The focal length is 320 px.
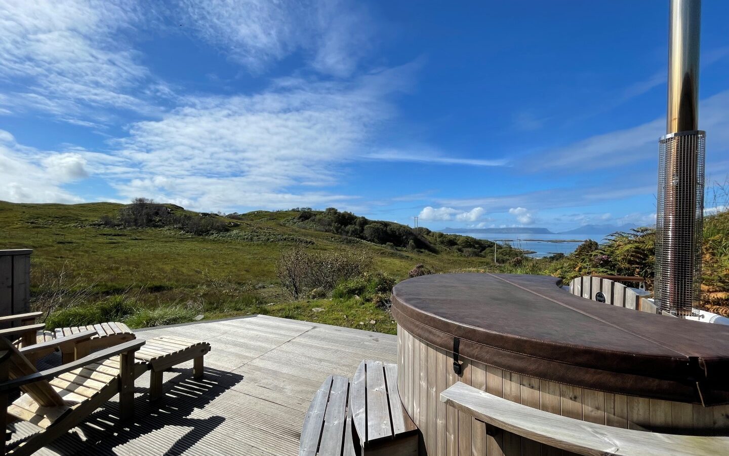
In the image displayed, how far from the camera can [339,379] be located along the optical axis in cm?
287

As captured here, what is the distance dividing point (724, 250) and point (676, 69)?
2.99 metres

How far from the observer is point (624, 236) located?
5.75m

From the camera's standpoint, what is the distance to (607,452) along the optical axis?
0.99m

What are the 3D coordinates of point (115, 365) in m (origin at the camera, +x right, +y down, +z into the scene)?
(-2.18, 1.20, 2.80)

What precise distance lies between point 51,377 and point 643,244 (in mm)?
7153

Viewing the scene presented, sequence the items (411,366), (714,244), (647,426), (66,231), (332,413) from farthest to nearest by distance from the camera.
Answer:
(66,231), (714,244), (332,413), (411,366), (647,426)

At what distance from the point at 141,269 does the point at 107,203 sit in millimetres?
49461

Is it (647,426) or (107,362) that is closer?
(647,426)

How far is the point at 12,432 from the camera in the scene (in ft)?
7.91

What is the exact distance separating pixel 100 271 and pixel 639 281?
1789 cm

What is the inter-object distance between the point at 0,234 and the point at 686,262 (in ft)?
113

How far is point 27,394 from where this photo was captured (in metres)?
2.41

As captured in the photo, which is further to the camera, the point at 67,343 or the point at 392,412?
the point at 67,343

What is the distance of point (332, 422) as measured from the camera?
2.18m

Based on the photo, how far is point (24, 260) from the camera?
12.4 ft

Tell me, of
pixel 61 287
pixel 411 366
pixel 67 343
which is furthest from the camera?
pixel 61 287

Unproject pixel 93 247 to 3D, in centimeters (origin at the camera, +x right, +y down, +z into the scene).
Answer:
(-1771, 128, 2098)

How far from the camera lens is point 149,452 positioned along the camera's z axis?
7.48ft

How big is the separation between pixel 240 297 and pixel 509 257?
845cm

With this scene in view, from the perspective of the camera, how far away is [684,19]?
238 cm

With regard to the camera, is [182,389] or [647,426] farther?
[182,389]

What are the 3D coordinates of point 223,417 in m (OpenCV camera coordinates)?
(-1.19, 1.60, 2.71)
